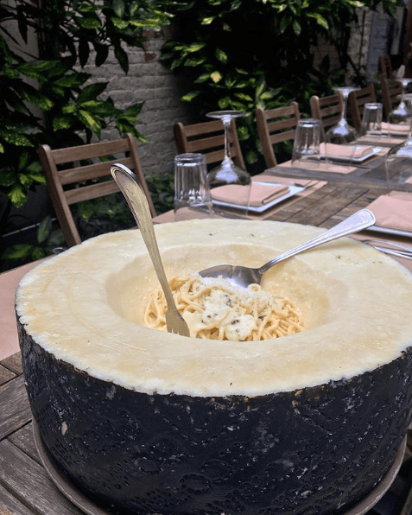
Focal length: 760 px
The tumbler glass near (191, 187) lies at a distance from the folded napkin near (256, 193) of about 9 inches.
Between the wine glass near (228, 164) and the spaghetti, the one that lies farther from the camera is the wine glass.
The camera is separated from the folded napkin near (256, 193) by 58 inches.
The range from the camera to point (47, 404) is 31 inches.
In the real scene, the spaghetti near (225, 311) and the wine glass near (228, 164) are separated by 26 inches, point to point.
